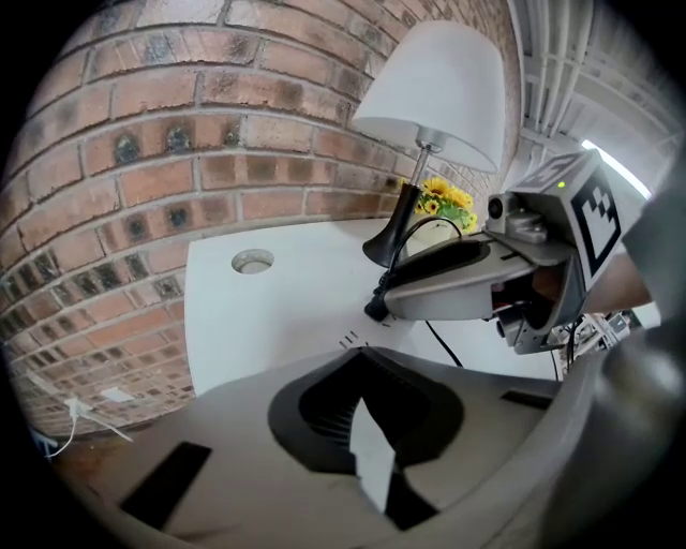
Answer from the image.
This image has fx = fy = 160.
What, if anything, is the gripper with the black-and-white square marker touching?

A black object on a cable

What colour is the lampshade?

White

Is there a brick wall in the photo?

Yes, a brick wall is visible behind the table.

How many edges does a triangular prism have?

Nine edges

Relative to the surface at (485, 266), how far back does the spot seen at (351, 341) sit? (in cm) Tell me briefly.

Around 6.5 cm, I think.

